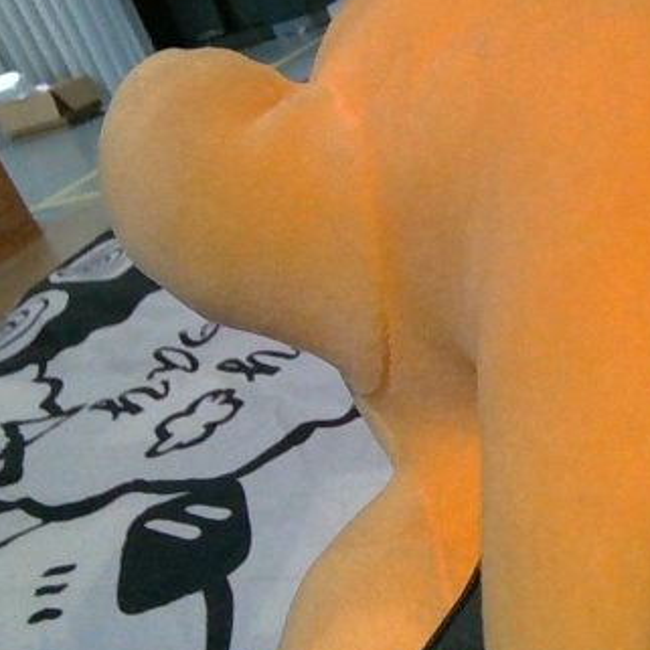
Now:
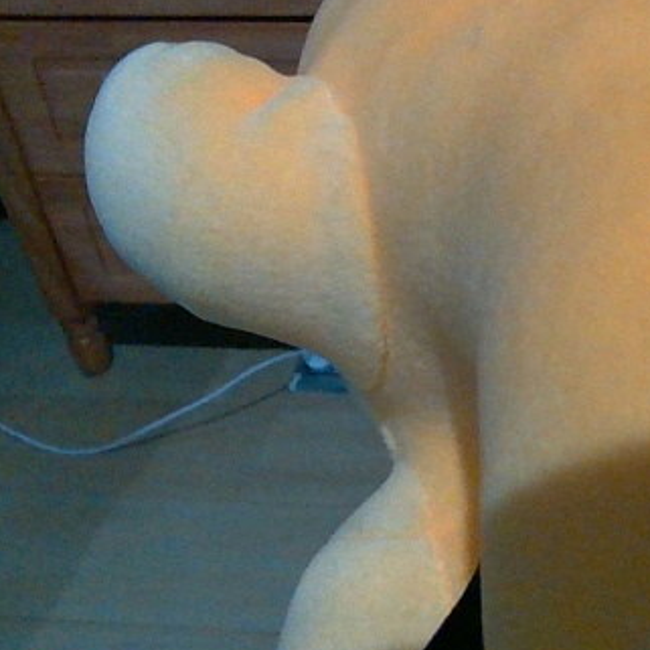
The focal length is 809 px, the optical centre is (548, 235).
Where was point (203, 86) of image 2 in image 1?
moved
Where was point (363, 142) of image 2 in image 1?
moved
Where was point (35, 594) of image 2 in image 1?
out of view
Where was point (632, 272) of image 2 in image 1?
moved
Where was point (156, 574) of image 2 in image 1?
out of view
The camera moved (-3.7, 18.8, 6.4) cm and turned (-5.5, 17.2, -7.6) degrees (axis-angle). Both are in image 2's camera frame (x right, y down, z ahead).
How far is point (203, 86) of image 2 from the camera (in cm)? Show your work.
Same point in image 1: it moved, so can't triangulate
Depth by eye: about 11.7 cm
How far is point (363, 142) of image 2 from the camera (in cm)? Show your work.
Same point in image 1: it moved, so can't triangulate
Depth by eye: about 10.8 cm
